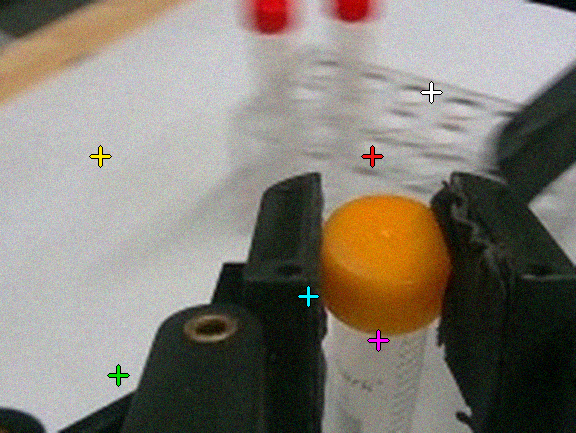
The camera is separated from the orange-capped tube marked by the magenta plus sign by 96 mm.
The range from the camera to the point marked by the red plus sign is 274 mm.
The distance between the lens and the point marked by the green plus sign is 279 mm.
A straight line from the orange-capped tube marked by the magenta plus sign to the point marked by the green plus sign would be 208 mm long.
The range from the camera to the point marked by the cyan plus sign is 76 mm.
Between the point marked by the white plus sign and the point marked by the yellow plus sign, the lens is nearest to the point marked by the white plus sign.
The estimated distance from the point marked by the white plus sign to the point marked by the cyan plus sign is 251 mm.
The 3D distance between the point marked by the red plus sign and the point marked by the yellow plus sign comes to 189 mm.
